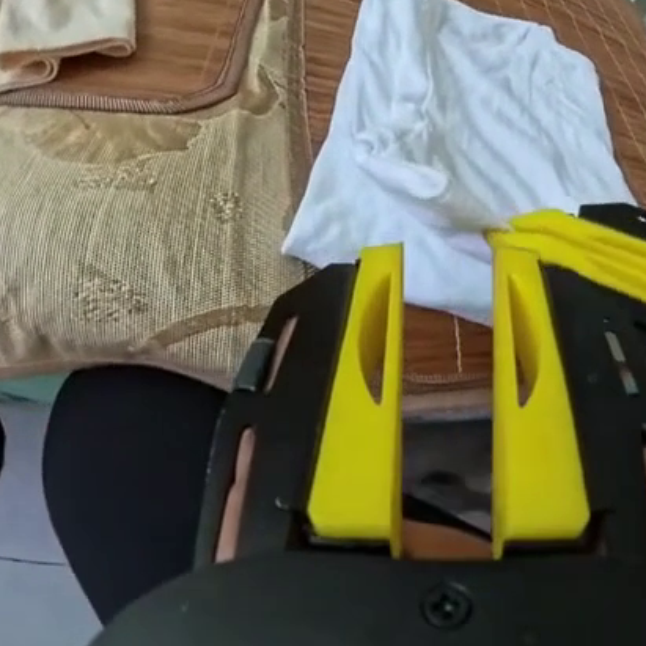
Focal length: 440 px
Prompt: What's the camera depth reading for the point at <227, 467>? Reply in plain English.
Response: The z-distance from the camera to the point at <227, 467> is 7.8 centimetres.

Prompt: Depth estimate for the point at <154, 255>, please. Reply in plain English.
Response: From where the picture was taken, the point at <154, 255> is about 22.8 centimetres away.

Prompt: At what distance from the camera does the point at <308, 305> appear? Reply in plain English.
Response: The camera sees the point at <308, 305> at a depth of 10.3 centimetres.

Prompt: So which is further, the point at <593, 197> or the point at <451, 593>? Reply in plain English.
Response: Of the two, the point at <593, 197> and the point at <451, 593>, the farther is the point at <593, 197>.

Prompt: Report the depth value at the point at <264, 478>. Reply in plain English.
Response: The range from the camera to the point at <264, 478> is 7.5 centimetres.

